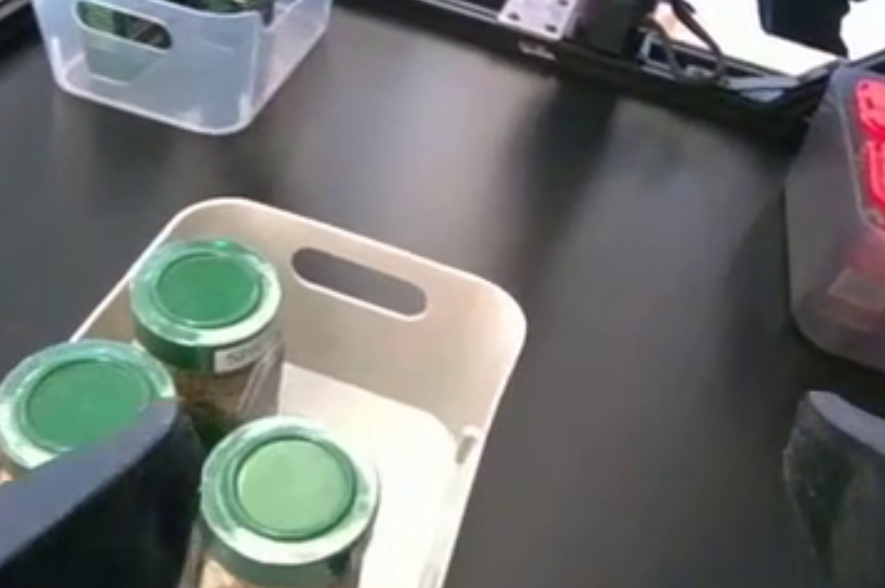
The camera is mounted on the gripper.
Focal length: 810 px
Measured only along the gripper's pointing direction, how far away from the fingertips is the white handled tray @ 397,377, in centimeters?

Something like 22.0 cm.

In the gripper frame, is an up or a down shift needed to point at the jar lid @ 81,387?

Move down.

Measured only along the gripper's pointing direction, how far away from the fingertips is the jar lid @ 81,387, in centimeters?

Something like 9.0 cm.

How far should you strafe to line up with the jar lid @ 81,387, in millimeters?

Estimate: 97 mm left.

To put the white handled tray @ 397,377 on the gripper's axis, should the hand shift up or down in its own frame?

It's down in the gripper's frame.

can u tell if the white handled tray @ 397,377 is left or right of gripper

It's left for the white handled tray @ 397,377.

